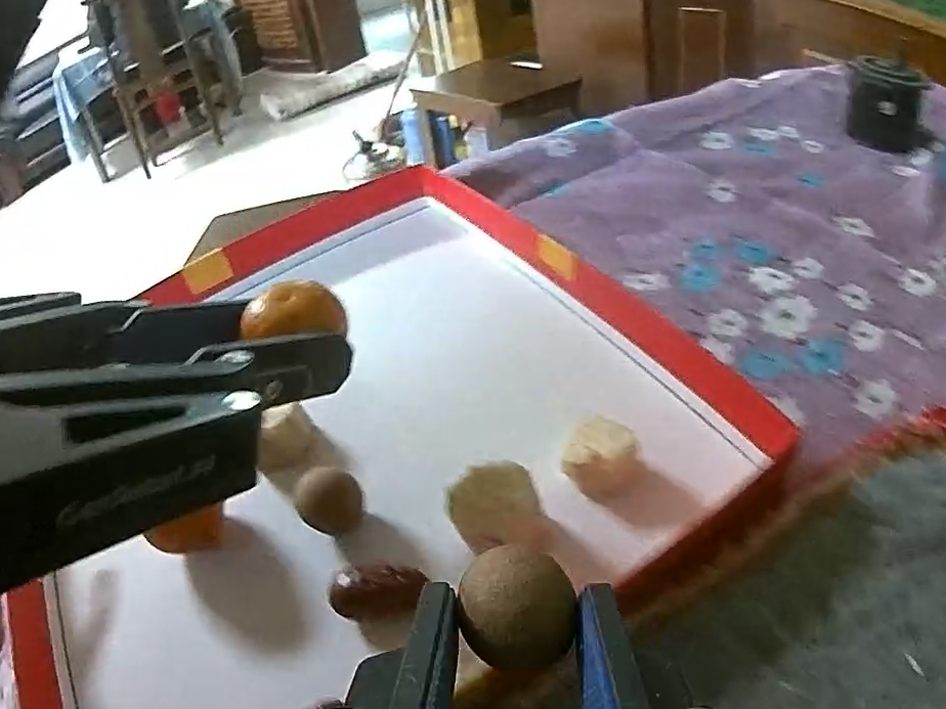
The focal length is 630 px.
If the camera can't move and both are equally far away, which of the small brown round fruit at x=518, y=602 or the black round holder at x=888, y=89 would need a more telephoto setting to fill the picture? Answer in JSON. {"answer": "the small brown round fruit"}
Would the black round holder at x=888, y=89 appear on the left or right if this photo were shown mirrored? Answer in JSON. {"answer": "left"}
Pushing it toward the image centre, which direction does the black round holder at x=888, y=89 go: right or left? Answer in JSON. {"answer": "left"}
